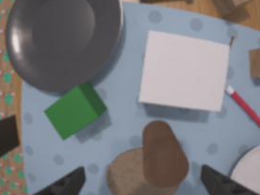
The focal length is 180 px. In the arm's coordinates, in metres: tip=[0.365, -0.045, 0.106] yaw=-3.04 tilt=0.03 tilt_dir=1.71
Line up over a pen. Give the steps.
Pen: pixel (245, 106)
Where the gripper would land: (142, 141)
Offset right in the picture ≈ 0.125 m
Offset up in the picture ≈ 0.039 m
Picture right, in the arm's axes = (cos(yaw), sin(yaw)) = (cos(-3.04), sin(-3.04)) = (-0.995, -0.101)
Picture up, in the arm's axes = (-sin(yaw), cos(yaw)) = (0.101, -0.995)
Move = offset right × picture right + offset up × picture up = 0.125 × (-0.995, -0.101) + 0.039 × (0.101, -0.995) = (-0.120, -0.051) m
Goal = tip + move = (0.365, -0.045) + (-0.120, -0.051) = (0.245, -0.096) m
Distance to move = √((-0.120)² + (-0.051)²) = 0.130 m
Already lined up (within 0.02 m)? 0.130 ≥ 0.02, so no
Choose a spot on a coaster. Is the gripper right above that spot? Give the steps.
Coaster: pixel (133, 182)
Where the gripper would land: (142, 141)
Offset right in the picture ≈ -0.013 m
Offset up in the picture ≈ -0.055 m
Picture right, in the arm's axes = (cos(yaw), sin(yaw)) = (cos(-3.04), sin(-3.04)) = (-0.995, -0.101)
Picture up, in the arm's axes = (-sin(yaw), cos(yaw)) = (0.101, -0.995)
Move = offset right × picture right + offset up × picture up = -0.013 × (-0.995, -0.101) + (-0.055) × (0.101, -0.995) = (0.007, 0.056) m
Goal = tip + move = (0.365, -0.045) + (0.007, 0.056) = (0.372, 0.011) m
Distance to move = √(0.007² + 0.056²) = 0.056 m
Lined up (within 0.02 m)? 0.056 ≥ 0.02, so no
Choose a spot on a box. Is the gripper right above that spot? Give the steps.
Box: pixel (184, 71)
Where the gripper would land: (142, 141)
Offset right in the picture ≈ 0.032 m
Offset up in the picture ≈ 0.080 m
Picture right, in the arm's axes = (cos(yaw), sin(yaw)) = (cos(-3.04), sin(-3.04)) = (-0.995, -0.101)
Picture up, in the arm's axes = (-sin(yaw), cos(yaw)) = (0.101, -0.995)
Move = offset right × picture right + offset up × picture up = 0.032 × (-0.995, -0.101) + 0.080 × (0.101, -0.995) = (-0.024, -0.083) m
Goal = tip + move = (0.365, -0.045) + (-0.024, -0.083) = (0.341, -0.128) m
Distance to move = √((-0.024)² + (-0.083)²) = 0.086 m
Lined up (within 0.02 m)? 0.086 ≥ 0.02, so no
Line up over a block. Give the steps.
Block: pixel (75, 110)
Where the gripper would land: (142, 141)
Offset right in the picture ≈ -0.061 m
Offset up in the picture ≈ 0.047 m
Picture right, in the arm's axes = (cos(yaw), sin(yaw)) = (cos(-3.04), sin(-3.04)) = (-0.995, -0.101)
Picture up, in the arm's axes = (-sin(yaw), cos(yaw)) = (0.101, -0.995)
Move = offset right × picture right + offset up × picture up = -0.061 × (-0.995, -0.101) + 0.047 × (0.101, -0.995) = (0.065, -0.041) m
Goal = tip + move = (0.365, -0.045) + (0.065, -0.041) = (0.430, -0.086) m
Distance to move = √(0.065² + (-0.041)²) = 0.077 m
Already lined up (within 0.02 m)? 0.077 ≥ 0.02, so no
